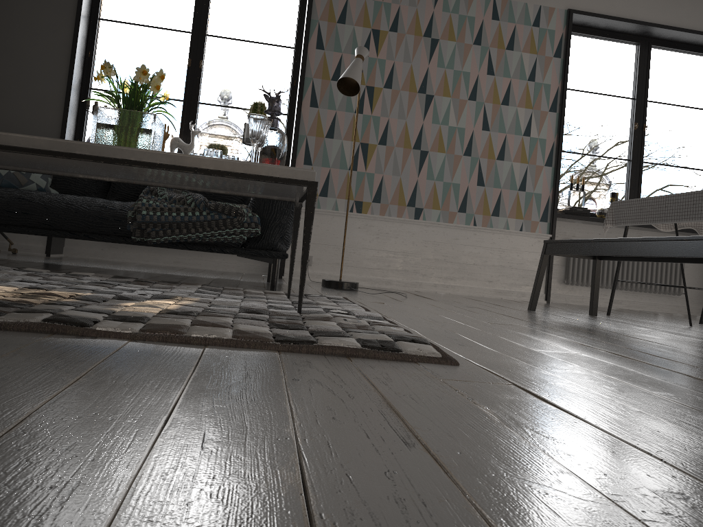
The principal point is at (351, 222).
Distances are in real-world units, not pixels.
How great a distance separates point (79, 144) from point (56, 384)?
1.27m

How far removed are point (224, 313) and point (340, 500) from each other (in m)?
1.28

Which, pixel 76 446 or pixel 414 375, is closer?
pixel 76 446

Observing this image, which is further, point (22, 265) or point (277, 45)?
point (277, 45)

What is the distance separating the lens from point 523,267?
207 inches

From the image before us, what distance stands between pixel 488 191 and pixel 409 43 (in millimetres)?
1444

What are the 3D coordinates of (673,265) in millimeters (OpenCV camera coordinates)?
(3021, 405, 5692)

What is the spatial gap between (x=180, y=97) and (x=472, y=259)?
1291 inches

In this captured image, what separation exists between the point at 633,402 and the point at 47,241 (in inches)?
179

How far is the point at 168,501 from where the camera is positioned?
20.4 inches

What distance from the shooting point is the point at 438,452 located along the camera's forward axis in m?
0.73

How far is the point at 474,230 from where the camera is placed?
5205 mm

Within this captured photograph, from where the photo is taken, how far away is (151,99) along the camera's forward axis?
237 cm

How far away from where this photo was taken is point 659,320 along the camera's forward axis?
13.8 feet

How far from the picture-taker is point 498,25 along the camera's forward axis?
5.34 metres

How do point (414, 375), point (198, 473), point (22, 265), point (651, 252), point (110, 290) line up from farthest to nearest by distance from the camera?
point (22, 265) → point (651, 252) → point (110, 290) → point (414, 375) → point (198, 473)

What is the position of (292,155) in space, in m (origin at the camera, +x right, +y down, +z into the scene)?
(-0.49, -0.55, 4.97)

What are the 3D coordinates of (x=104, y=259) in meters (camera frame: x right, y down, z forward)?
(-2.03, 0.30, 4.99)

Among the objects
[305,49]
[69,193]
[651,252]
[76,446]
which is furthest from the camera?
[305,49]

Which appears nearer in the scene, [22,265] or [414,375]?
[414,375]

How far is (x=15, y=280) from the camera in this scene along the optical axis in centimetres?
219

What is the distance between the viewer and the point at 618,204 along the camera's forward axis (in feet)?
13.4

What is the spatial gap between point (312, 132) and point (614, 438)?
436 centimetres
